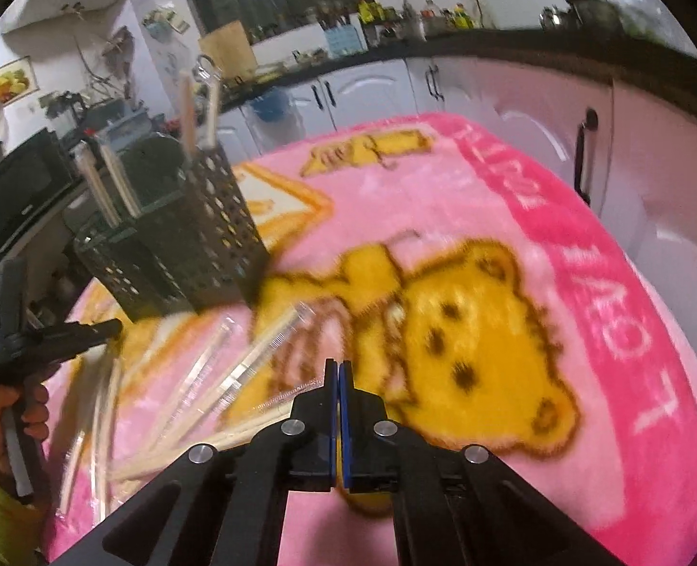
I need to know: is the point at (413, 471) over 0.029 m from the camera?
yes

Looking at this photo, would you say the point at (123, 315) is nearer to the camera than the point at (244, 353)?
no

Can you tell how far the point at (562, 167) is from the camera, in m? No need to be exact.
about 0.29 m

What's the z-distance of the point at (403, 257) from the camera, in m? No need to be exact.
about 0.21 m

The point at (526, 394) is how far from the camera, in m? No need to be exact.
about 0.12 m

